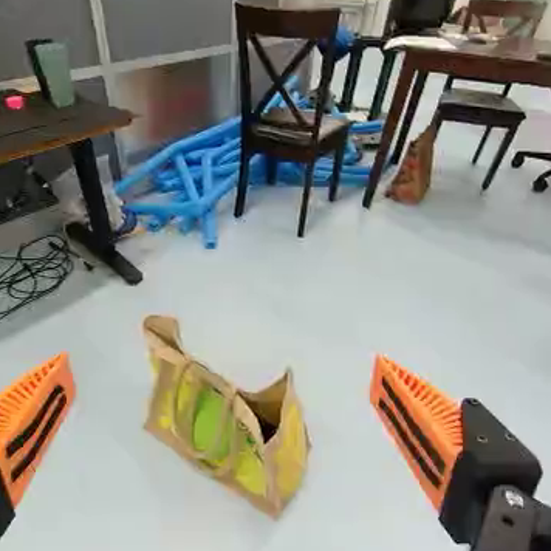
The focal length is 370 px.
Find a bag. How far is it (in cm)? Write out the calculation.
Location: (410, 184)
Opposite edges: (402, 201), (437, 131)
Size in pixels = √((437 - 402)² + (201 - 131)²) = 78 px
Physical size ≈ 42.6 cm
Distance = focal length × physical size / size in pixels = 370 × 42.6 / 78 = 202.1 cm
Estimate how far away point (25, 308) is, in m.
1.423
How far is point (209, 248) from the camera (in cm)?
173.5
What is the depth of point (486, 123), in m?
2.016
